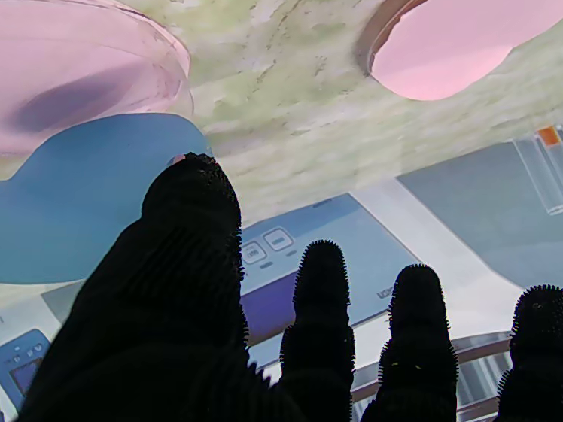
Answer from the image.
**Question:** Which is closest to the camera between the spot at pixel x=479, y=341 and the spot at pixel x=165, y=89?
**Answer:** the spot at pixel x=165, y=89

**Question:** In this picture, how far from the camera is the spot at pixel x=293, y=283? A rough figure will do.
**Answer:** around 52cm

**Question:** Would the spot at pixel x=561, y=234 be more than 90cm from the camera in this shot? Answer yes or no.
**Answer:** no

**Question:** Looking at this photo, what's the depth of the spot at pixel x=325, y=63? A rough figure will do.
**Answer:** around 17cm

